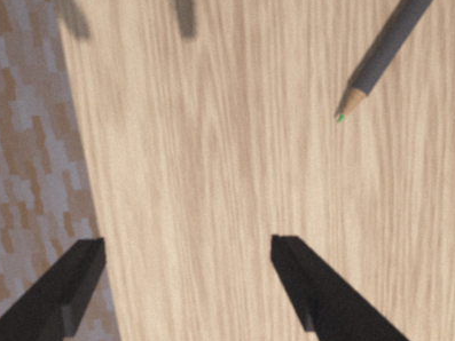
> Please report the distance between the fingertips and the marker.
229 mm
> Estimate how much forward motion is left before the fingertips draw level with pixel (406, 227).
177 mm
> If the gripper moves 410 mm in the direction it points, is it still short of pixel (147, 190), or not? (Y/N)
N
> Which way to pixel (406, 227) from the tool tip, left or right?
right
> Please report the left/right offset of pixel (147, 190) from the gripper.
left 31 mm
